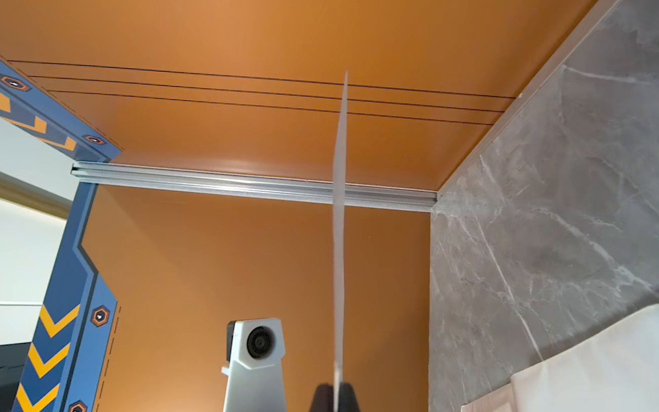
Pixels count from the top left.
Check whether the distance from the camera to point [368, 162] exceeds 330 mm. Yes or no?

Yes.

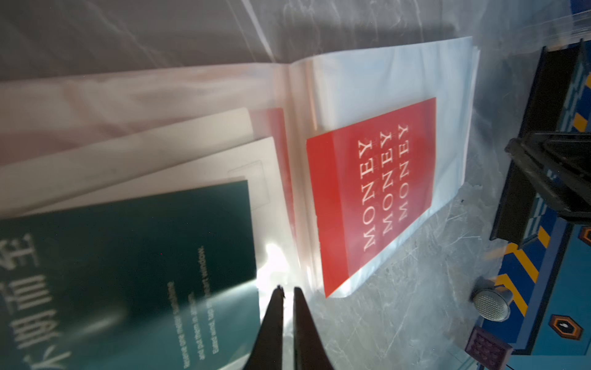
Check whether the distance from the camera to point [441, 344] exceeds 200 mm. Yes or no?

Yes.

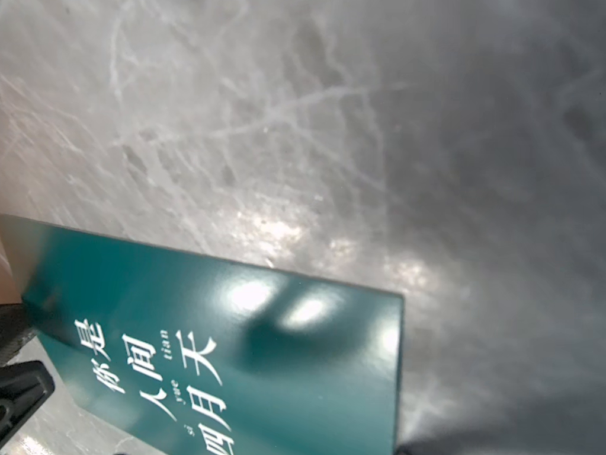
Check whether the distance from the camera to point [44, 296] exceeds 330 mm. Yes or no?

No.

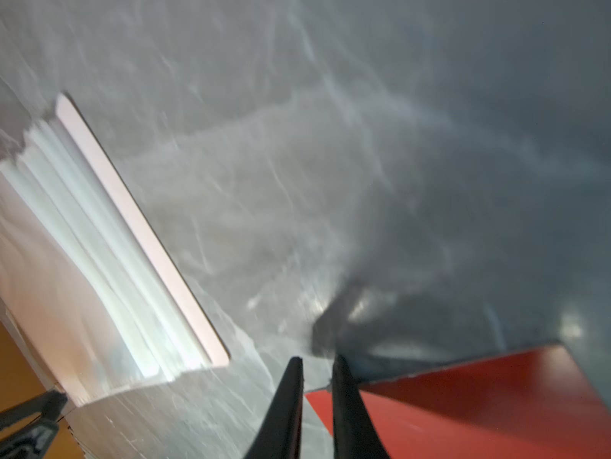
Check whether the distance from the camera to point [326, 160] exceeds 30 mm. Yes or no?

Yes.

